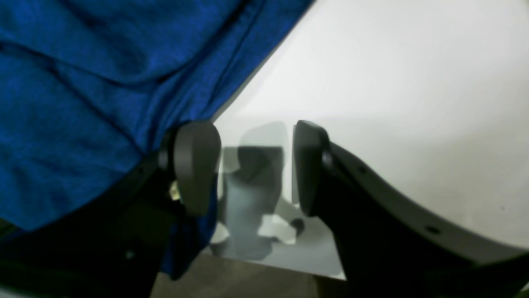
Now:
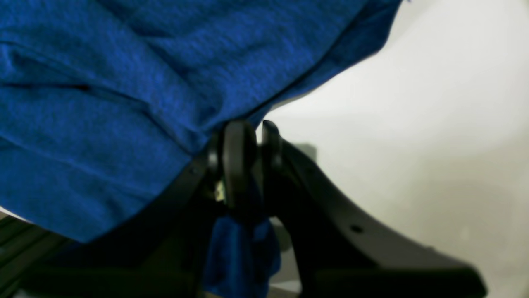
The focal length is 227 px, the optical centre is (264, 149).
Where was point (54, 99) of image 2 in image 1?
out of view
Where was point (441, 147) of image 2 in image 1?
[339, 117]
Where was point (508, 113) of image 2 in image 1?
[390, 86]
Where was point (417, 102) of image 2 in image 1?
[315, 75]
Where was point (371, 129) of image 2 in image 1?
[278, 99]
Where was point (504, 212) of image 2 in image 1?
[395, 175]
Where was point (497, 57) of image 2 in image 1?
[377, 37]
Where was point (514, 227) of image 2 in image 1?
[405, 189]
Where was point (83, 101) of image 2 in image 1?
out of view
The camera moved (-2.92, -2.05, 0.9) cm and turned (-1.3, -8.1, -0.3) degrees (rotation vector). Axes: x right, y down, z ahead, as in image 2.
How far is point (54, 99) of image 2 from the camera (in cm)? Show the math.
Match in image 1: out of view, so can't triangulate
Estimated depth ≈ 10.7 cm
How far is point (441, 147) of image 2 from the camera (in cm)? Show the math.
Match in image 1: (339, 117)
Lens distortion: small
With the camera's turn undone = (339, 117) rotated by (1.3, 8.1, 0.3) degrees = (377, 110)
Parallax in x = 377 - 441 = -64 px
Pixels from centre = 377 - 264 = 113 px
Depth = (focal length * move right - pixels from centre * move ahead) / parallax = (227 * (-2.92) - 113 * 0.9) / (-64) = (-662.84 - 101.7) / (-64) = -764.54 / (-64) = 11.9 cm
